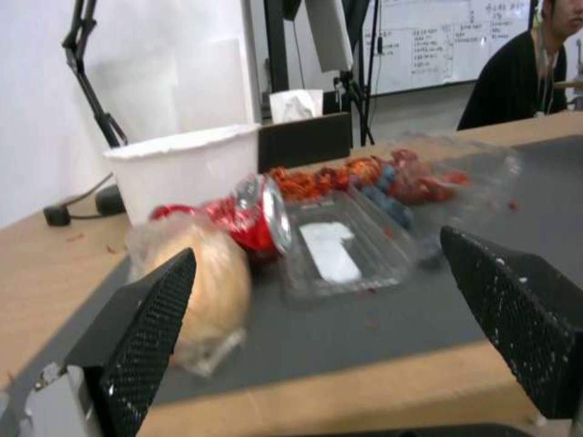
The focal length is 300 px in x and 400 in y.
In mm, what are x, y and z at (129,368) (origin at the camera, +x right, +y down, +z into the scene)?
(-41, 27, 73)

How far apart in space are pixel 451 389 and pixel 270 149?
0.565m

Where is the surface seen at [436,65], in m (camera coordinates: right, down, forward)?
(1.230, -1.005, 2.494)

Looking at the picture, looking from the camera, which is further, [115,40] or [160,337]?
[115,40]

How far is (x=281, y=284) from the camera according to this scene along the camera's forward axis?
0.871 feet

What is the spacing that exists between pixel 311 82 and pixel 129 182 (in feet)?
7.715

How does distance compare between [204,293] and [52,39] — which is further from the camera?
[52,39]

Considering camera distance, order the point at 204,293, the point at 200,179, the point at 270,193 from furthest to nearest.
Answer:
the point at 200,179 → the point at 270,193 → the point at 204,293

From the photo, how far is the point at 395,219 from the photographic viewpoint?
32.7 centimetres

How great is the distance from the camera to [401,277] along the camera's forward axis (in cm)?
24.6

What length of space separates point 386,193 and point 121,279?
0.330 meters

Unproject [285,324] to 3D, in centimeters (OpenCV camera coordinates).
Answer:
(-0.5, 5.8, 22.2)

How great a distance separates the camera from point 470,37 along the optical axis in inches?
96.23

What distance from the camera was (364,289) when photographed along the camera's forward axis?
242mm

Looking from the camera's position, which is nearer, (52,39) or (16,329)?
(16,329)

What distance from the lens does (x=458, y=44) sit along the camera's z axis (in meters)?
2.456

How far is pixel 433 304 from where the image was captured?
0.212m

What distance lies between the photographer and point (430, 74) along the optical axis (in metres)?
2.515

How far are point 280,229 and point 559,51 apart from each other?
1961 mm

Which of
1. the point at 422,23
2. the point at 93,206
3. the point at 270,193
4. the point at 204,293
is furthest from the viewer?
the point at 422,23

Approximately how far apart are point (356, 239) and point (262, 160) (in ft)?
1.310

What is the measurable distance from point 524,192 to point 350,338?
0.998 ft

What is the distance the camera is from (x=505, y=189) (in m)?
0.376
